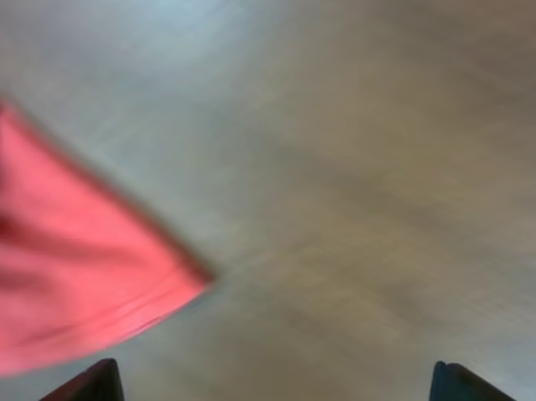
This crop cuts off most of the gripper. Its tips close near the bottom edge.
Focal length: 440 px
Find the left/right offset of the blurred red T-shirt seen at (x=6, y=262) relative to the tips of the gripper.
Left: 148 millimetres.
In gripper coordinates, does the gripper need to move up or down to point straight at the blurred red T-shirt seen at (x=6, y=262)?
Down.
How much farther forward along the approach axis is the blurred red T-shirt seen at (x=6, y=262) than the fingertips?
Roughly 127 millimetres.
